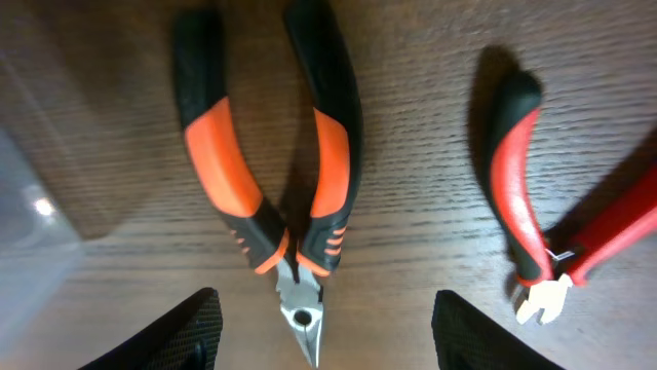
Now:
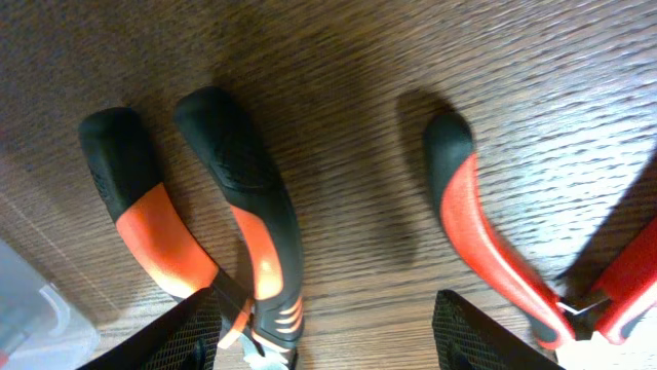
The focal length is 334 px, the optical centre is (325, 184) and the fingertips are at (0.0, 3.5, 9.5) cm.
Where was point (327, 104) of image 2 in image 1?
[418, 42]
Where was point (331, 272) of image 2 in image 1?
[363, 205]
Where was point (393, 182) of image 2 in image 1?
[448, 127]
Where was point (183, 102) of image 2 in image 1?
[294, 5]
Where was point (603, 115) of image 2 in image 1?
[626, 98]
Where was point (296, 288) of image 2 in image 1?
[348, 211]
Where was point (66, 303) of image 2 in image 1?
[49, 211]
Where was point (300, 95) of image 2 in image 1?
[398, 27]
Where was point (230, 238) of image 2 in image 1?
[274, 159]
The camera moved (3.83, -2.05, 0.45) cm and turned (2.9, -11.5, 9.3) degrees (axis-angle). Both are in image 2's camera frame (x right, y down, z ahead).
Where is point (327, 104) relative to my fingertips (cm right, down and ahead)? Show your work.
Match in image 1: (418, 42)
Lens distortion: small
Without the rotation = (418, 42) rotated by (-2.9, 11.5, -9.3) degrees = (467, 33)
Parallax in x = 467 - 327 = 140 px
Pixels from centre = 467 - 325 = 142 px
Depth = (focal length × move right - pixels from centre × move ahead) / parallax = (334 × 3.83 - 142 × 0.45) / 140 = (1279.22 - 63.9) / 140 = 1215.32 / 140 = 8.7 cm
Right of the camera = (x - centre x) × depth / focal length = (327 - 325) × 8.7 / 334 = 0.1 cm
Down from the camera = (y - centre y) × depth / focal length = (104 - 184) × 8.7 / 334 = -2.1 cm
From the fingertips = (right, down, depth) - fingertips = (0.1, -2.1, 8.7) - (0.0, 3.5, 9.5) = (0.1, -5.6, -0.8) cm
Would closing now pinch that exact spot? no
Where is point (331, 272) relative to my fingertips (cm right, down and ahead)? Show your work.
Match in image 1: (363, 205)
Lens distortion: small
Without the rotation = (363, 205) rotated by (-2.9, 11.5, -9.3) degrees = (438, 211)
Parallax in x = 438 - 331 = 107 px
Pixels from centre = 438 - 325 = 113 px
Depth = (focal length × move right - pixels from centre × move ahead) / parallax = (334 × 3.83 - 113 × 0.45) / 107 = (1279.22 - 50.85) / 107 = 1228.37 / 107 = 11.5 cm
Right of the camera = (x - centre x) × depth / focal length = (331 - 325) × 11.5 / 334 = 0.2 cm
Down from the camera = (y - centre y) × depth / focal length = (272 - 184) × 11.5 / 334 = 3.0 cm
From the fingertips = (right, down, depth) - fingertips = (0.2, 3.0, 11.5) - (0.0, 3.5, 9.5) = (0.2, -0.5, 2.0) cm
Would closing now pinch that exact spot? no
